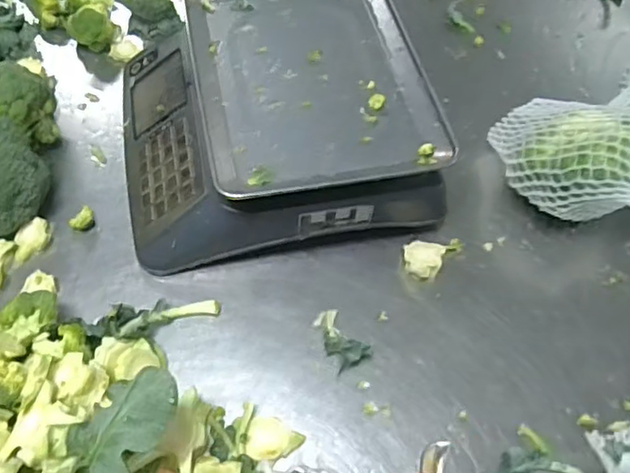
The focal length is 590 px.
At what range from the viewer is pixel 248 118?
610mm

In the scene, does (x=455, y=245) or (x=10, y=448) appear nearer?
(x=10, y=448)

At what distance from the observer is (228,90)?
2.066 ft

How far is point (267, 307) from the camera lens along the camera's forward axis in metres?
0.611

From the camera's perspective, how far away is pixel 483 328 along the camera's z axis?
24.12 inches

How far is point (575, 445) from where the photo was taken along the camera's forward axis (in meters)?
0.561

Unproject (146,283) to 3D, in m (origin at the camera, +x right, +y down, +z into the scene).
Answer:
(-0.182, 0.050, 0.623)

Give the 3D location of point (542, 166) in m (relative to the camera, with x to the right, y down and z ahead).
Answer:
(0.224, -0.070, 0.617)

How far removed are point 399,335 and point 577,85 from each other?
16.33 inches

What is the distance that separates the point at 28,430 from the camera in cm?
44.9

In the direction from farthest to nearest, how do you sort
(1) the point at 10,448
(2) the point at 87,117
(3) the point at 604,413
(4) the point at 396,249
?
(2) the point at 87,117, (4) the point at 396,249, (3) the point at 604,413, (1) the point at 10,448

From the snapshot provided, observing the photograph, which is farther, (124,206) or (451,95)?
(451,95)

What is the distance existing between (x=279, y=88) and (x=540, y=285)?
34.4 centimetres

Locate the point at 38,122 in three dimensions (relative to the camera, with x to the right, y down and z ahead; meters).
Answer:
(-0.328, -0.136, 0.674)

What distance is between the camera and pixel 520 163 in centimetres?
64.0

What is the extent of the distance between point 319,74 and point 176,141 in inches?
6.77

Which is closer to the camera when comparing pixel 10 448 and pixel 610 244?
pixel 10 448

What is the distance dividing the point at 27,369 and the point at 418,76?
1.560ft

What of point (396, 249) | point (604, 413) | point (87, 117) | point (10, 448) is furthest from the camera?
point (87, 117)

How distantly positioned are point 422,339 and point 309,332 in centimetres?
11.2

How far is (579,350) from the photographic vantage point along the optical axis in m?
0.606

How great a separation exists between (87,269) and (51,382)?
0.567 ft

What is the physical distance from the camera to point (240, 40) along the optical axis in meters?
0.669
